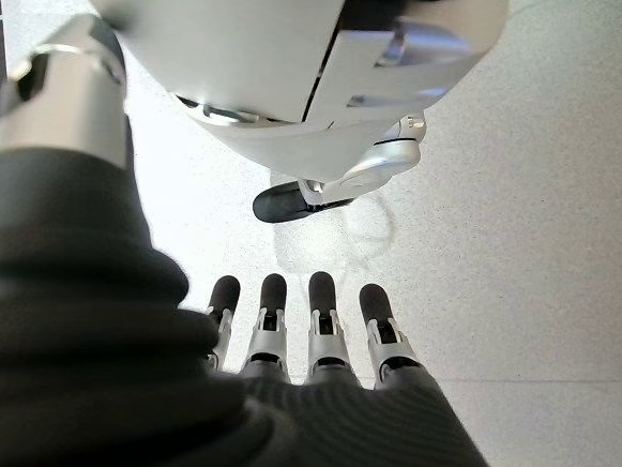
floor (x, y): <543, 195>
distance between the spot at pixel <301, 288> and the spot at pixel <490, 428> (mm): 422
